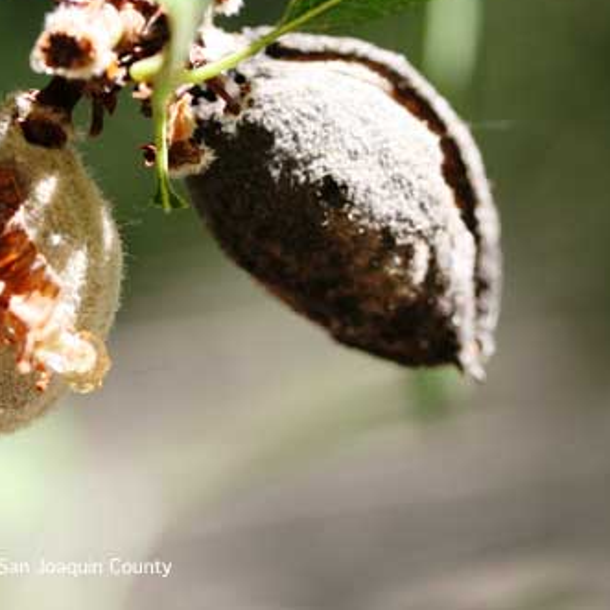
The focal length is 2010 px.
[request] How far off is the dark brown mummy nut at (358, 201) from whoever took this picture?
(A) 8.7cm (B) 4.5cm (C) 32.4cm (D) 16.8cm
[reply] (D) 16.8cm
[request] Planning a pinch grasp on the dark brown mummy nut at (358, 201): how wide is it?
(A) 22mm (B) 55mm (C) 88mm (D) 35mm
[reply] (A) 22mm
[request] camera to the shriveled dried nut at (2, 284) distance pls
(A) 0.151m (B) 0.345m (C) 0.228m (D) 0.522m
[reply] (A) 0.151m
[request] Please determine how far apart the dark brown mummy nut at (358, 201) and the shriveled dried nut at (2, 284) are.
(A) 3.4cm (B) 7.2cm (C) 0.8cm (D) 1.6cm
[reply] (A) 3.4cm
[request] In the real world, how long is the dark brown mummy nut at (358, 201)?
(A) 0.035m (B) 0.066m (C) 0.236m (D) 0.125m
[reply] (A) 0.035m
